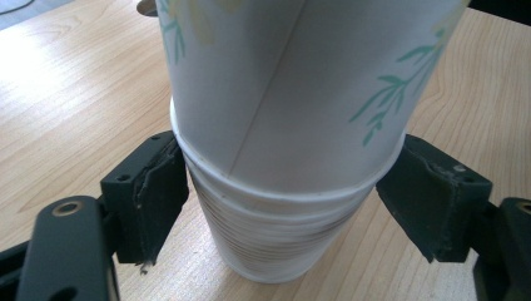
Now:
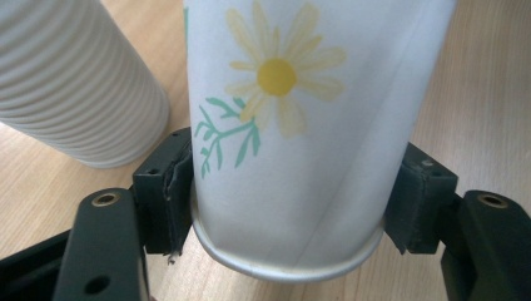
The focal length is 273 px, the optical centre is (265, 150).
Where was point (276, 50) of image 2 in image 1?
out of view
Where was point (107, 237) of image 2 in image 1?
on the gripper
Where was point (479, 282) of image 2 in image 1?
on the gripper
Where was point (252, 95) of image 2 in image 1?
out of view
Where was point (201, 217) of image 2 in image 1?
moved
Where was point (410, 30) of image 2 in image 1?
out of view
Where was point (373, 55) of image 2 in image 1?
out of view
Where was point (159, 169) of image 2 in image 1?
on the gripper
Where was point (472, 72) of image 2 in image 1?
out of view
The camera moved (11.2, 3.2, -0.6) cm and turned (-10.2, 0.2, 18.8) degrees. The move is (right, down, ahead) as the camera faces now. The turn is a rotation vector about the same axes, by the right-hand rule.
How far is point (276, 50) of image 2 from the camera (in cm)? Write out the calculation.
Match in image 1: out of view, so can't triangulate
Estimated depth ~ 4.8 cm
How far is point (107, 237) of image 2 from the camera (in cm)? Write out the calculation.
Match in image 1: it moves with the camera, so can't triangulate
Estimated depth ~ 5.3 cm
